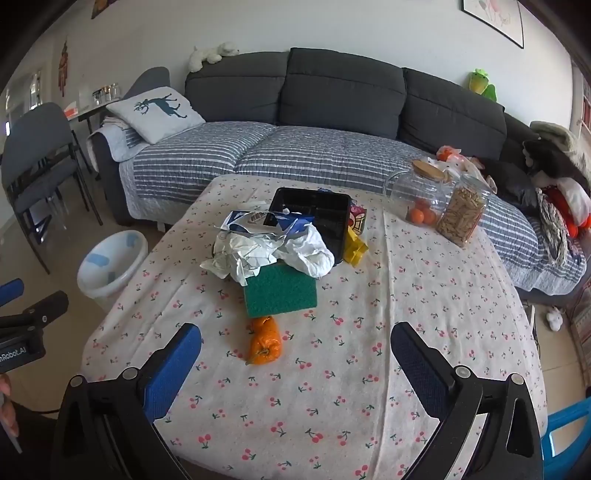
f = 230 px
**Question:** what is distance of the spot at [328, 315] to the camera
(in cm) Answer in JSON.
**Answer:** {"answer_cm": 29.0}

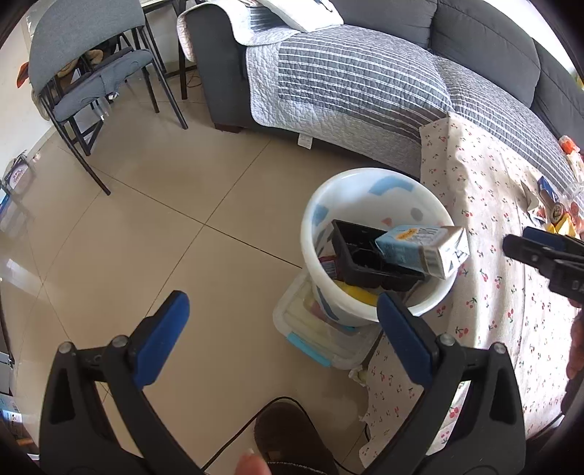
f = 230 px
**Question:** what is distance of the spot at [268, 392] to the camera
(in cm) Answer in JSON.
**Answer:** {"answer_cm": 39.0}

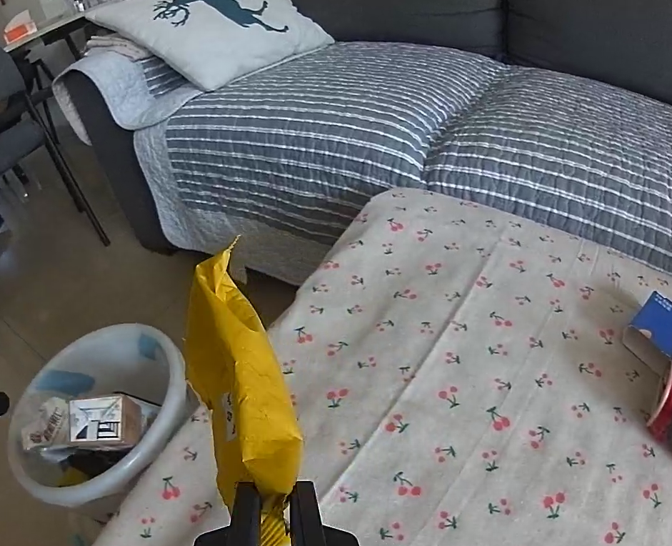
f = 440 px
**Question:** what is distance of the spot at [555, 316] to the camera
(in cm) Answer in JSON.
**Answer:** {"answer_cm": 31.7}

